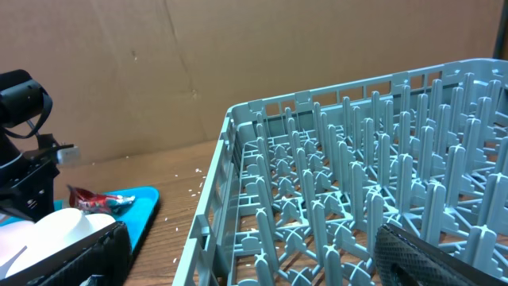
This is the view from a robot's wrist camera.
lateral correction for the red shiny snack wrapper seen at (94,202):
Left
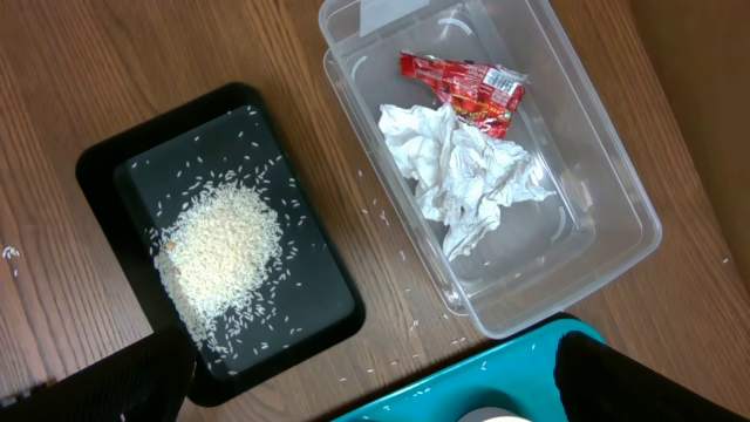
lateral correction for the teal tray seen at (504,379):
Right
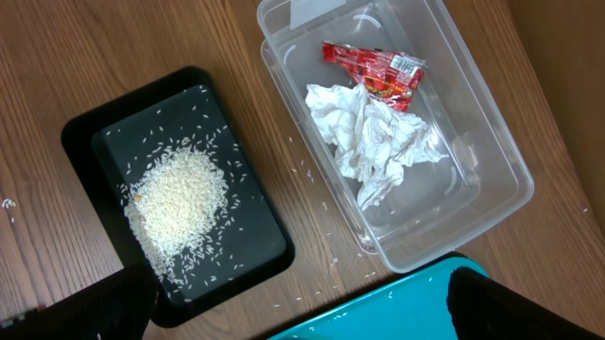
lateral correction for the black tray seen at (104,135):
Left
